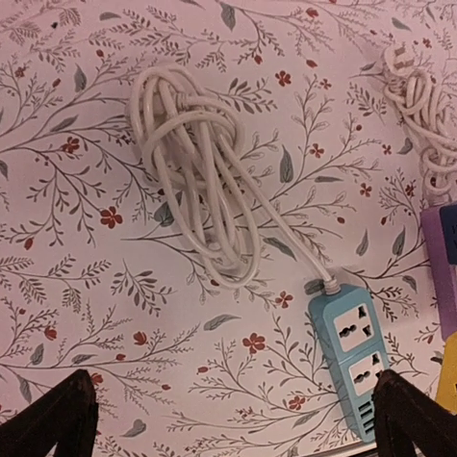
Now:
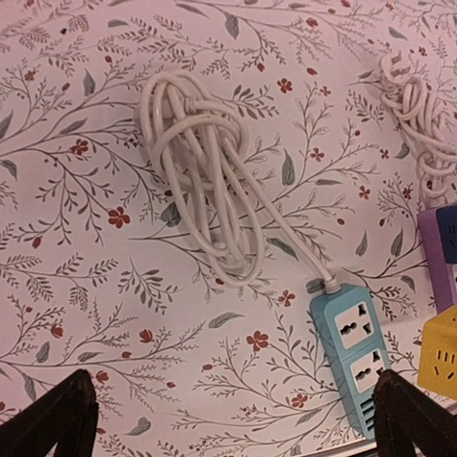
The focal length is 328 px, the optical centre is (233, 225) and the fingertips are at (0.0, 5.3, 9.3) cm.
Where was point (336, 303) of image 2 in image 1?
[335, 305]
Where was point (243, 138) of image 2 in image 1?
[239, 134]
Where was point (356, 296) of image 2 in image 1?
[356, 298]
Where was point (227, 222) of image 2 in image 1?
[221, 223]
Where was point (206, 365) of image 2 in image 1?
[201, 367]
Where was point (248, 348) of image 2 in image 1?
[244, 350]
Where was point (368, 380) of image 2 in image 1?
[366, 383]
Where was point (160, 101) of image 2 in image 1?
[151, 97]
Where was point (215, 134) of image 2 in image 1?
[208, 131]
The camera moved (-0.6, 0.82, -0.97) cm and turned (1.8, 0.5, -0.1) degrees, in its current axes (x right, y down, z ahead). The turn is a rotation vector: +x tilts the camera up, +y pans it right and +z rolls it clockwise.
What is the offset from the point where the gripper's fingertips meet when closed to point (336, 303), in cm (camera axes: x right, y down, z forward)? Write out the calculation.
In image 1: (335, 305)
Lens distortion: small
With the camera's turn undone = (335, 305) rotated by (-1.8, -0.5, 0.1) degrees = (333, 316)
Shift in y = 316 - 303 = 13 px
Pixels from centre = 316 - 225 = 91 px
Depth = (focal length · move down - pixels from centre · move ahead) / shift = (328 · 0.82 - 91 · (-0.97)) / 13 = (268.96 - (-88.27)) / 13 = 357.23 / 13 = 27.5 cm
Right of the camera ≈ 9.1 cm
Down from the camera ≈ 6.9 cm
Offset = (right, down, depth) - fingertips = (9.1, 6.9, 27.5) - (0.0, 5.3, 9.3) = (9.1, 1.6, 18.2) cm
Would closing now pinch that exact spot? no
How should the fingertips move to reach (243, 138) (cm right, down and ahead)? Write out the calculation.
In image 1: (239, 134)
Lens distortion: small
With the camera's turn undone = (239, 134) rotated by (-1.8, -0.5, 0.1) degrees = (236, 145)
Shift in x = 236 - 243 = -7 px, too small to triangulate
Estimated depth ≈ 26.8 cm
Right of the camera ≈ 0.9 cm
Down from the camera ≈ -7.3 cm
Offset = (right, down, depth) - fingertips = (0.9, -7.3, 26.8) - (0.0, 5.3, 9.3) = (0.9, -12.6, 17.5) cm
Would closing now pinch that exact spot? no
